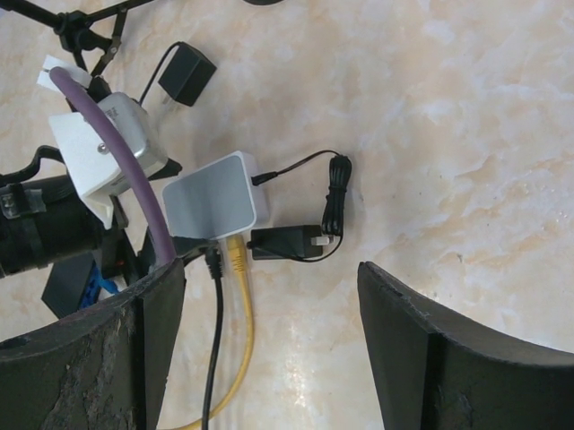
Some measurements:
<question>What distance separates the spot at pixel (15, 348) from the camera?</question>
<answer>2.6in</answer>
<question>Now find how far the spot at pixel (109, 408) is from the spot at pixel (256, 88).</question>
<answer>12.6in</answer>
<question>Can you tell how far the spot at pixel (447, 109) is from the camera?</question>
<answer>11.1in</answer>
<question>I want to know how far the spot at pixel (447, 109) is from the spot at pixel (30, 320).</question>
<answer>23.0in</answer>
<question>Please identify which of the spot at pixel (30, 320) and the spot at pixel (109, 408) is nearest the camera.</question>
<answer>the spot at pixel (109, 408)</answer>
<question>How far is the spot at pixel (219, 382) from where the picture was taken?</question>
<answer>14.6in</answer>
